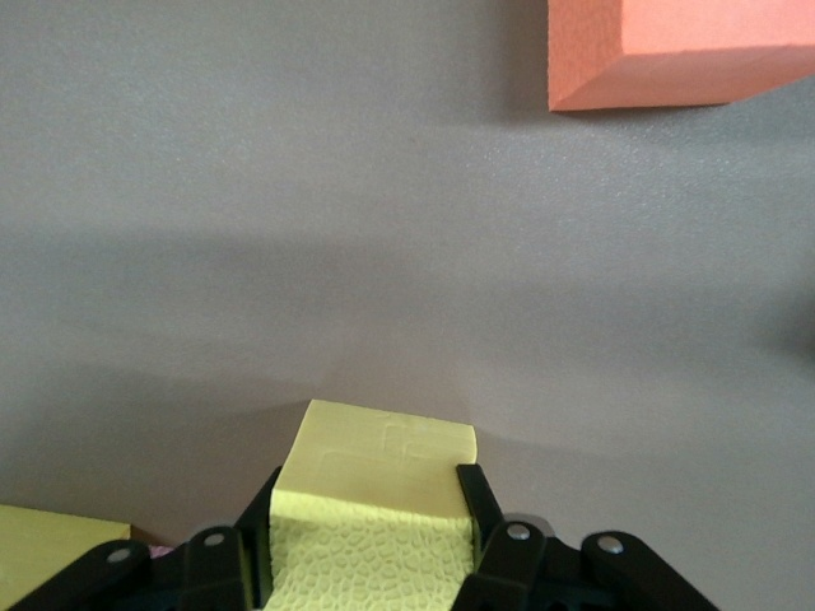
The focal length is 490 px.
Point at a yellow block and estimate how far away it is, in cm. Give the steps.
Position in the image: (372, 525)
Endpoints: (271, 504), (467, 511)
Apparent size = sqrt((467 - 271)^2 + (511 - 504)^2) = 196 px
True size ≈ 5.0 cm
Distance = focal length * true size / apparent size = 490 * 5.0 / 196 = 12.5 cm
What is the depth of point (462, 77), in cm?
16.1
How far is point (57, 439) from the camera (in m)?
0.186
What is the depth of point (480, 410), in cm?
18.4
